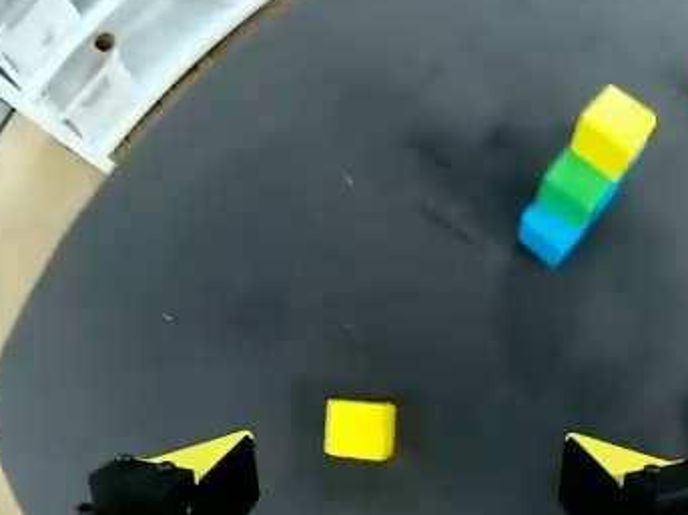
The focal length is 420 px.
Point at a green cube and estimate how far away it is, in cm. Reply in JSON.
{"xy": [572, 191], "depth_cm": 20.1}
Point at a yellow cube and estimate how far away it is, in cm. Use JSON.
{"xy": [358, 427], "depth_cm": 21.4}
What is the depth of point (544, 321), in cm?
24.3
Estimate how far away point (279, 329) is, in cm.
26.4
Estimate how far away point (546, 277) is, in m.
0.249
